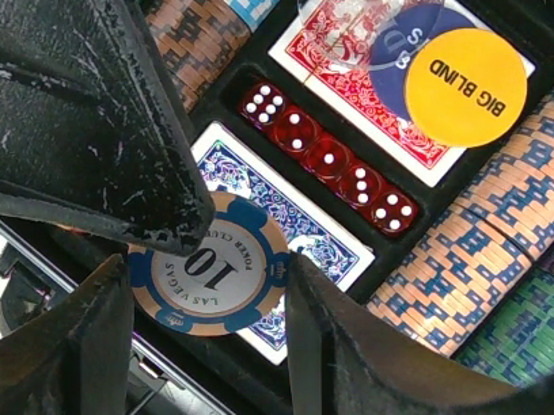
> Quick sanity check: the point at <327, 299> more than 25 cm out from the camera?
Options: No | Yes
No
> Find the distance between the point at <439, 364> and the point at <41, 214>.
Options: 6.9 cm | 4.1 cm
6.9 cm
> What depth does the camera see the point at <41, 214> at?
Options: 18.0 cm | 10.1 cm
10.1 cm
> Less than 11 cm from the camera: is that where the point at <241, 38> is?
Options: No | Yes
No
